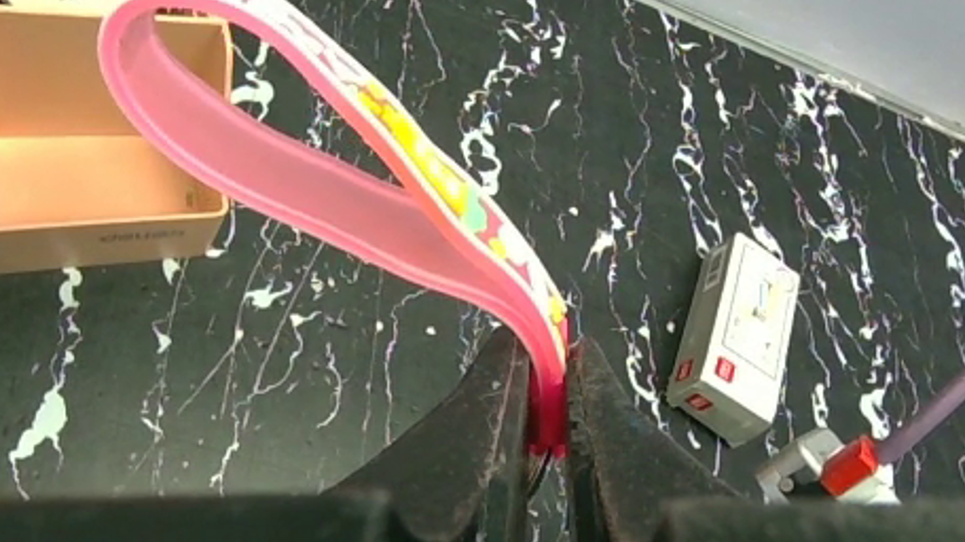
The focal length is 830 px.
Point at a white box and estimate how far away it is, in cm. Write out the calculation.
Position in the image: (735, 337)
Endpoints: (687, 326), (785, 354)
Apparent size = √((785 − 687)² + (354 − 326)²) = 102 px
Actual size ≈ 5.9 cm
Depth = focal length × actual size ÷ apparent size = 830 × 5.9 ÷ 102 = 48.0 cm
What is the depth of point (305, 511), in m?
0.034
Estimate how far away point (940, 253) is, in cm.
68.5
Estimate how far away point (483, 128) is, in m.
0.488
